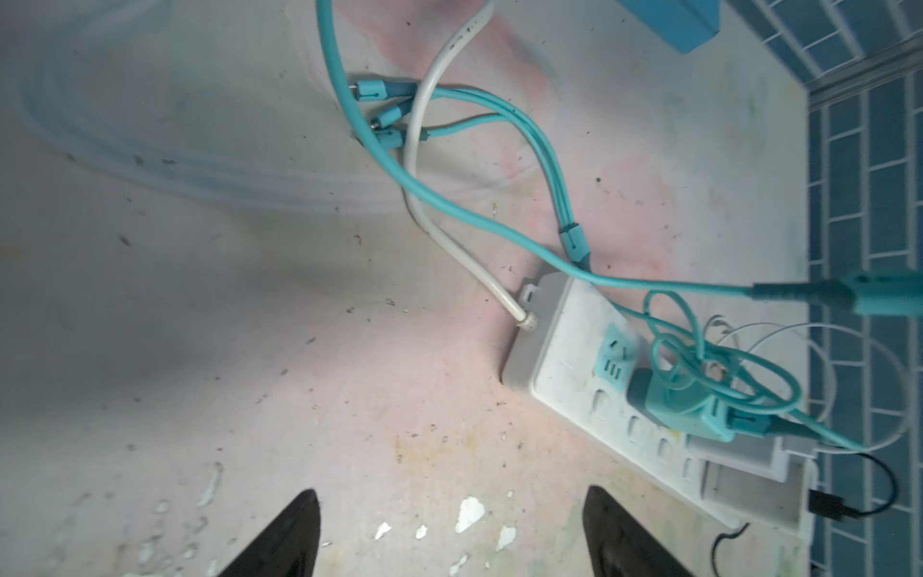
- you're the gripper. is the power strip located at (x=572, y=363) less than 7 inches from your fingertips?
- Yes.
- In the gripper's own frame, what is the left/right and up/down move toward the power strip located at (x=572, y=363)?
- Right by 2.8 inches, then down by 1.0 inches.
